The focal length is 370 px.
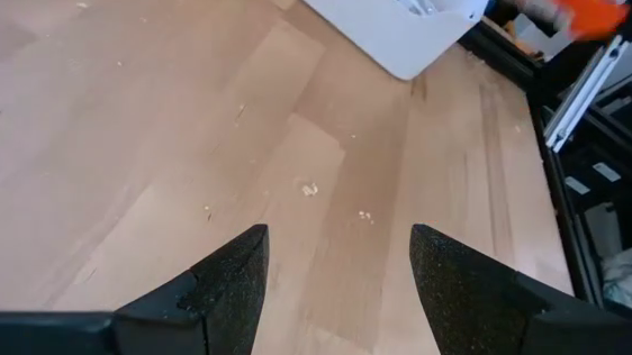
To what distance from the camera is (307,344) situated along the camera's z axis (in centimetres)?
18.2

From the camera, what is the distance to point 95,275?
151mm

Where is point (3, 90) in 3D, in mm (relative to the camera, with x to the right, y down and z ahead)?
(-153, -43, 171)

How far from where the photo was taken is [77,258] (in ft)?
0.49

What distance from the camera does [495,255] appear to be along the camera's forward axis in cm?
29.5

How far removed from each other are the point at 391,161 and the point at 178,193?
0.558ft

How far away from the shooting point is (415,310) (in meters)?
0.23

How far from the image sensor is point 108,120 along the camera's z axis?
19.0cm

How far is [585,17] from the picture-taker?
0.20 meters

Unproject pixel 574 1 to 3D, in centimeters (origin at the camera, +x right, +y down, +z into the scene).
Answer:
(13.6, -9.3, 19.4)

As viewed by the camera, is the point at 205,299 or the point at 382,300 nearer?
the point at 205,299

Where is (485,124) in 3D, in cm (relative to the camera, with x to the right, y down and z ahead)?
(18.9, -6.0, 41.2)

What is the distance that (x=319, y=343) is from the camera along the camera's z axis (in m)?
0.18

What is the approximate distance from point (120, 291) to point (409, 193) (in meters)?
0.21

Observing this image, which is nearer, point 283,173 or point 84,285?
point 84,285

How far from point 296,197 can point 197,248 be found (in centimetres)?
7.0

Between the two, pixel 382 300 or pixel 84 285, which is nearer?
pixel 84 285

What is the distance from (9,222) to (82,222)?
2.6cm

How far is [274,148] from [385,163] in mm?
95

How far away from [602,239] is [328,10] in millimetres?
2978

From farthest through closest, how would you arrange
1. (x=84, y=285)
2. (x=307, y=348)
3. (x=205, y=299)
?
1. (x=307, y=348)
2. (x=84, y=285)
3. (x=205, y=299)

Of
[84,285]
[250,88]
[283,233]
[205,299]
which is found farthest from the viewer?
[250,88]

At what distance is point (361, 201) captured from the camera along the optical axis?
252 mm
